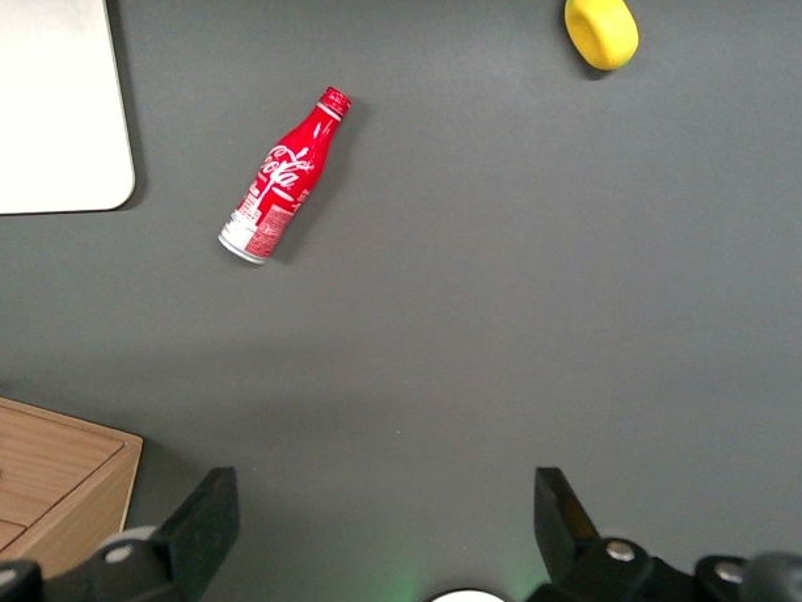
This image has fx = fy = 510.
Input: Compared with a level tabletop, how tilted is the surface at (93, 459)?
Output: approximately 85°
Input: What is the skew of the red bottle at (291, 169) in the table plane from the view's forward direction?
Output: approximately 38°
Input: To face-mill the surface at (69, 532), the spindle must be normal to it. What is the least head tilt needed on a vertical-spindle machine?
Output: approximately 87°
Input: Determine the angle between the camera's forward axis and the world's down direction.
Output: approximately 12°
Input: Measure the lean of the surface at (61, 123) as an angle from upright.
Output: approximately 88°
